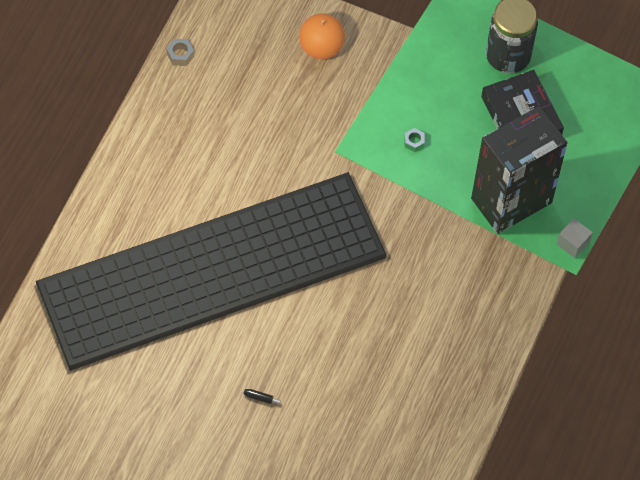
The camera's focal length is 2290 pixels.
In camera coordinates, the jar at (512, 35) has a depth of 10 feet.
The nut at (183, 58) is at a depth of 10 feet.
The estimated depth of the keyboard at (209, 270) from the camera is 10 feet.
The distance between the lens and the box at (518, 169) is 9 feet.
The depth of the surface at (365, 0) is 13 feet.
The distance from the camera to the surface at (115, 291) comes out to 10 feet.
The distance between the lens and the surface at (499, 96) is 10 feet.
